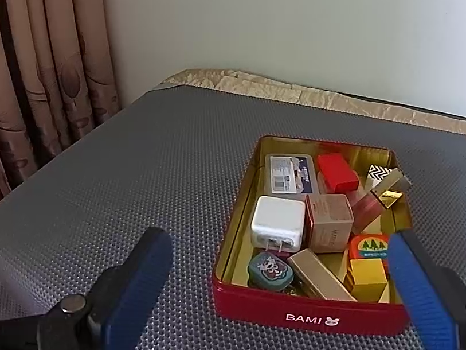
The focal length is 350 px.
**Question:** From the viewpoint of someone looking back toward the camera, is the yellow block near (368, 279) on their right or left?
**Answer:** Left

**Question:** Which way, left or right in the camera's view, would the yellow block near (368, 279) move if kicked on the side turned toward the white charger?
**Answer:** Right

